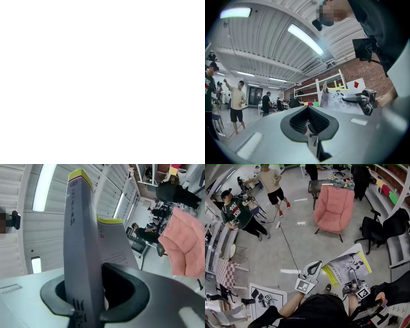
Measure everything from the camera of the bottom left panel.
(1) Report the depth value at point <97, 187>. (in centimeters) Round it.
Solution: 201 centimeters.
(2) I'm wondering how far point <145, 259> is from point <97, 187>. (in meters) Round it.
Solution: 5.37 meters.
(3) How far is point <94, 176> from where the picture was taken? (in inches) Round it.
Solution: 69 inches.
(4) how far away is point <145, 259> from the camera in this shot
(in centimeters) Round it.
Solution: 541 centimeters.
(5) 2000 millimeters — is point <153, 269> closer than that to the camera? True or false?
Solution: False.
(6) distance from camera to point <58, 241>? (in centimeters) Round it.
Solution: 219 centimeters.
